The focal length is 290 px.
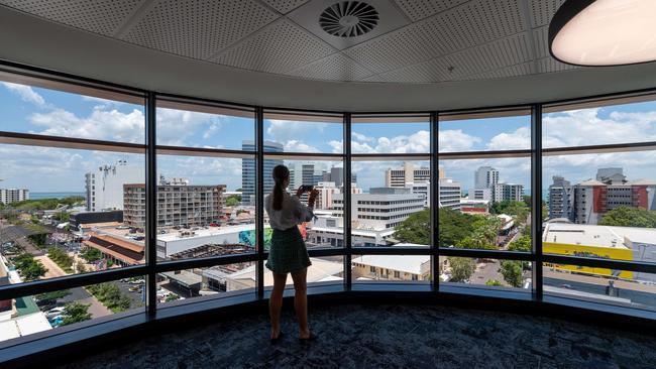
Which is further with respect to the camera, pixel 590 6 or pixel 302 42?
pixel 302 42

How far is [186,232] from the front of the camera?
135 inches

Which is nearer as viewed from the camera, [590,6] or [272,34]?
[590,6]

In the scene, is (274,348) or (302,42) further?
(274,348)

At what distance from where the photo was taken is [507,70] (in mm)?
2584

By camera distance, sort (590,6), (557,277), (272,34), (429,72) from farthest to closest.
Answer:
1. (557,277)
2. (429,72)
3. (272,34)
4. (590,6)

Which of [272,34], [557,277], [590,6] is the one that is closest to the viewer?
[590,6]

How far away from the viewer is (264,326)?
312 centimetres

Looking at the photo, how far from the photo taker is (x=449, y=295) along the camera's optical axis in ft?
12.2

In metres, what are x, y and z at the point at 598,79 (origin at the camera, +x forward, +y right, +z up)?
(2.76, 2.59, 1.01)

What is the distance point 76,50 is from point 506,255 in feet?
16.1

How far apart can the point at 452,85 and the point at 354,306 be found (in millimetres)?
2838

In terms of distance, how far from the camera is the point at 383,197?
4027 millimetres

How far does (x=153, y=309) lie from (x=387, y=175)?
128 inches

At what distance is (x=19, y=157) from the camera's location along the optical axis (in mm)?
2609

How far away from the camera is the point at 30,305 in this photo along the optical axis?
2635mm

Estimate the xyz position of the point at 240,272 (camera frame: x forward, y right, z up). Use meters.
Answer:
(3.70, -1.12, -1.13)

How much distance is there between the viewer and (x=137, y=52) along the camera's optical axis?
227cm

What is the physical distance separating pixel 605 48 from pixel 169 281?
4110mm

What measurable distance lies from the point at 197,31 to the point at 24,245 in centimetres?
253

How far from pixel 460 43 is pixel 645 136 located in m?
2.71

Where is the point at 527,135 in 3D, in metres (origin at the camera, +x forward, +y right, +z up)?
(3.68, 2.54, 0.62)

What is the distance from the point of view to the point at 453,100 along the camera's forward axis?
347cm
